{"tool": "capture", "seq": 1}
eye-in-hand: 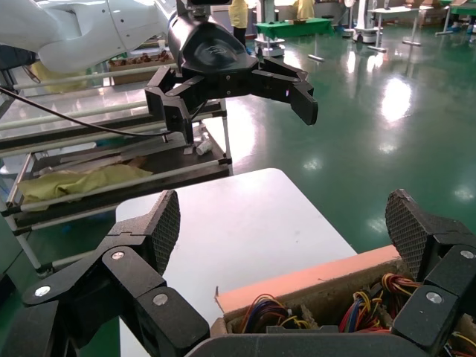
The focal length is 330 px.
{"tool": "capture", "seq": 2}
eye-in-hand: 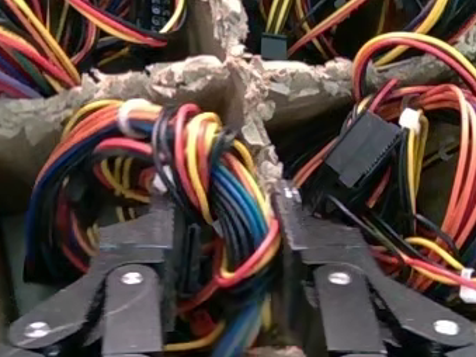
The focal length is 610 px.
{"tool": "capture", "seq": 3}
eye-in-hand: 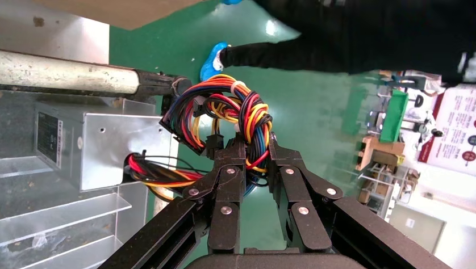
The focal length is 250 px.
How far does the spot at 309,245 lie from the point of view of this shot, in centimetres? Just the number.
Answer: 7.1
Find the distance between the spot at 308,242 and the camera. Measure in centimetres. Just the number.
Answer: 7.2
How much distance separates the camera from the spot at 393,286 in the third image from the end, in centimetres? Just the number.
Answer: 37.4
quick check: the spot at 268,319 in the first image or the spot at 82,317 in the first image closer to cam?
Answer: spot at 82,317 in the first image
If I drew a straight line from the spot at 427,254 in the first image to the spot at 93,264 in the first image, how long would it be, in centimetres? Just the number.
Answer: 11.0
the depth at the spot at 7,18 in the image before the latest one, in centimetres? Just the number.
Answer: 16.3
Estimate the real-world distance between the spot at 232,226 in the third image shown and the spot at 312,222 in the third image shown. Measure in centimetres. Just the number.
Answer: 2.6
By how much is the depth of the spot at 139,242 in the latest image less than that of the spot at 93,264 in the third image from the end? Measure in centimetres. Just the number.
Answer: 2.7
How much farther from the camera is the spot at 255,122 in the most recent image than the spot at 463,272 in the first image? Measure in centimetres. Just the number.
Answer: 6.0
